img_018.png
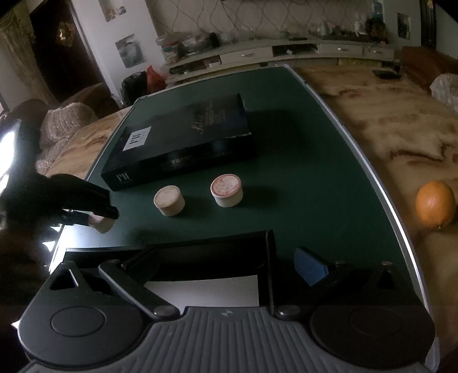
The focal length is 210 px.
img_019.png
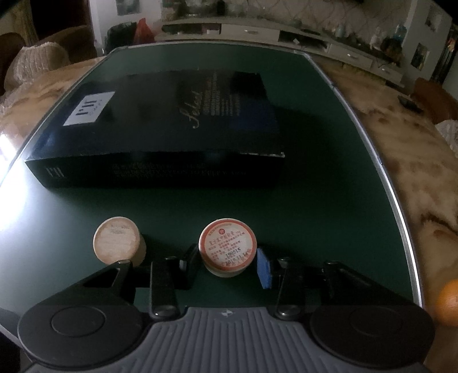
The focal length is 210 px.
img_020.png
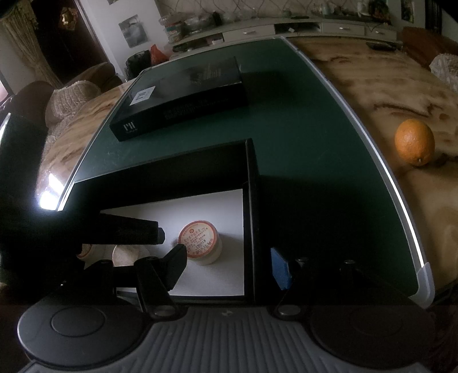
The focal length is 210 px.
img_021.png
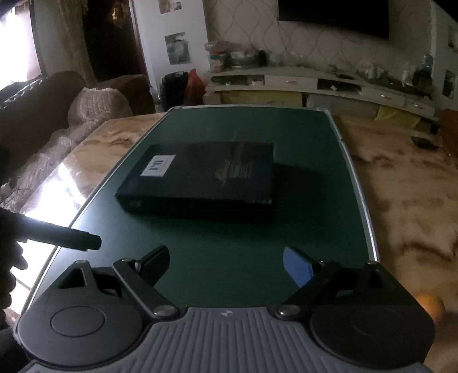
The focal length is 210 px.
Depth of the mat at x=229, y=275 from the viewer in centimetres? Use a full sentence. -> The distance from the camera to the mat at x=229, y=275 is 27.0 cm.
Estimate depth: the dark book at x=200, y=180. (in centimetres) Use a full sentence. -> Looking through the camera, the dark book at x=200, y=180 is about 33.9 cm away.
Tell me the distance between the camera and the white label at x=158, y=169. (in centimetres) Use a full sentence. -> Seen from the camera, the white label at x=158, y=169 lies at a depth of 37.6 cm.
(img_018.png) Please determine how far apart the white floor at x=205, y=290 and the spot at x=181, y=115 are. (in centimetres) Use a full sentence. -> The estimated distance from the spot at x=181, y=115 to the white floor at x=205, y=290 is 32.0 cm.
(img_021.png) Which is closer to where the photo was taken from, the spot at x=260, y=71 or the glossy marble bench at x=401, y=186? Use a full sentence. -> For the spot at x=260, y=71 versus the glossy marble bench at x=401, y=186, closer to the camera is the glossy marble bench at x=401, y=186.
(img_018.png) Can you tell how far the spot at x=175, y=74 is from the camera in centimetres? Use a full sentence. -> In camera coordinates, the spot at x=175, y=74 has a depth of 173.2 cm.
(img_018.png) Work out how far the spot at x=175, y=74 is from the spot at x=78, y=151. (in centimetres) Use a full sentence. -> The actual distance between the spot at x=175, y=74 and the spot at x=78, y=151 is close to 151.5 cm.
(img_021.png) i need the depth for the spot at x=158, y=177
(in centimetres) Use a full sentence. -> The spot at x=158, y=177 has a depth from the camera of 35.8 cm.
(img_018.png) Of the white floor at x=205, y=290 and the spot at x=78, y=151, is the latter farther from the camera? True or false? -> true
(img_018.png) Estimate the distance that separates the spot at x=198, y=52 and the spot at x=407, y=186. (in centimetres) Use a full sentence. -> The distance from the spot at x=198, y=52 to the spot at x=407, y=186 is 193.9 cm.
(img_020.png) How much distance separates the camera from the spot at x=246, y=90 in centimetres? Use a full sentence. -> Along the camera's viewing axis, the spot at x=246, y=90 is 38.5 cm out.
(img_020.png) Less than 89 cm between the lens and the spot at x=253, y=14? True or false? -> false
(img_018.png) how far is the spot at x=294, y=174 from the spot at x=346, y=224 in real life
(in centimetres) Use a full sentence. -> Between the spot at x=346, y=224 and the spot at x=294, y=174, the distance is 10.4 cm.
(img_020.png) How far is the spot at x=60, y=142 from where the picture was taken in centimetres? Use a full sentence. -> In camera coordinates, the spot at x=60, y=142 has a depth of 58.8 cm.
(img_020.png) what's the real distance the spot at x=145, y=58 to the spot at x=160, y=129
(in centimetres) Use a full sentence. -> The straight-line distance between the spot at x=145, y=58 and the spot at x=160, y=129 is 190.3 cm.
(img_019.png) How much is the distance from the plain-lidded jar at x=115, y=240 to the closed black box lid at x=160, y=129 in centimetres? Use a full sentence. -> Going straight from the plain-lidded jar at x=115, y=240 to the closed black box lid at x=160, y=129 covers 10.0 cm.
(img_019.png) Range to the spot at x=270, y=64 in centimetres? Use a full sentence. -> The image puts the spot at x=270, y=64 at a depth of 39.3 cm.
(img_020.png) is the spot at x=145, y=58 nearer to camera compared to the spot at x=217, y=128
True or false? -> false
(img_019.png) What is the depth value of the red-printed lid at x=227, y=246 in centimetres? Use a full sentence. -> The red-printed lid at x=227, y=246 is at a depth of 13.4 cm.
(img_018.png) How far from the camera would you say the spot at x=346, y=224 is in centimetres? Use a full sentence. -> Looking through the camera, the spot at x=346, y=224 is about 22.4 cm away.
